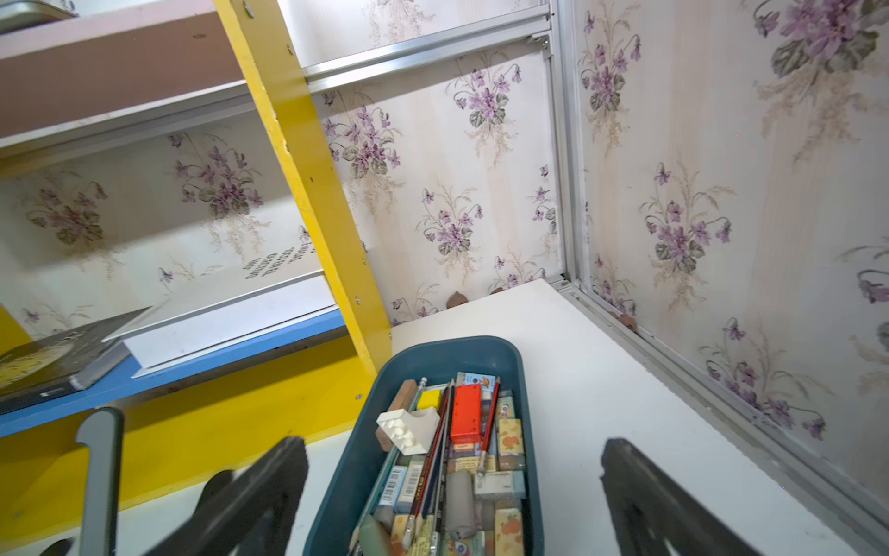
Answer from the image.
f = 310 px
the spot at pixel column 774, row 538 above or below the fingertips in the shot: Below
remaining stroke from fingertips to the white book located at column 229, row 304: 0.208 m
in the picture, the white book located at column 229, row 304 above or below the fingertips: Above
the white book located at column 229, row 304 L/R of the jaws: Left
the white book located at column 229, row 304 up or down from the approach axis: Down
